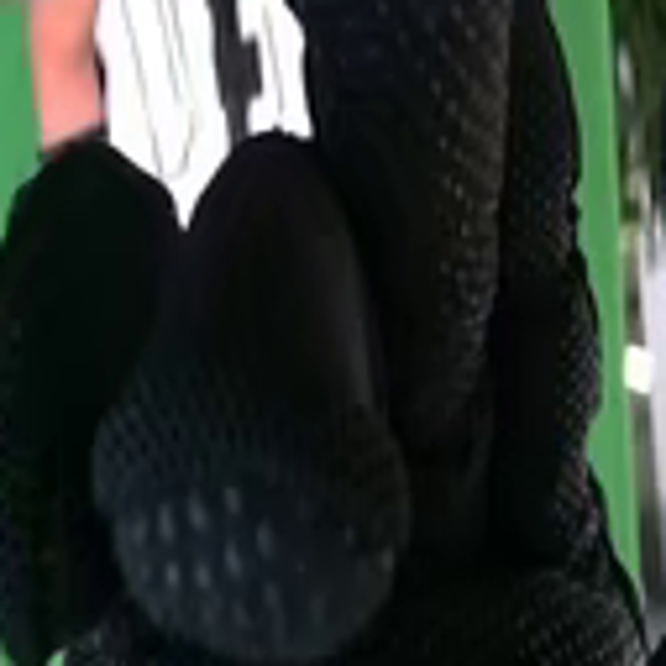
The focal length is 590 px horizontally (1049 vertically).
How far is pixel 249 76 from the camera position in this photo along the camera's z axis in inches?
17.80

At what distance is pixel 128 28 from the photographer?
0.769 metres

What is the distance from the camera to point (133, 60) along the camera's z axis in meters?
0.779

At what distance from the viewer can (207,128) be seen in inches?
30.83

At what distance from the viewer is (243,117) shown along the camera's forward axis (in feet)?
1.494

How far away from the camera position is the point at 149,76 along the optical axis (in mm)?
780

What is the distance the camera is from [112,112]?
2.646 ft
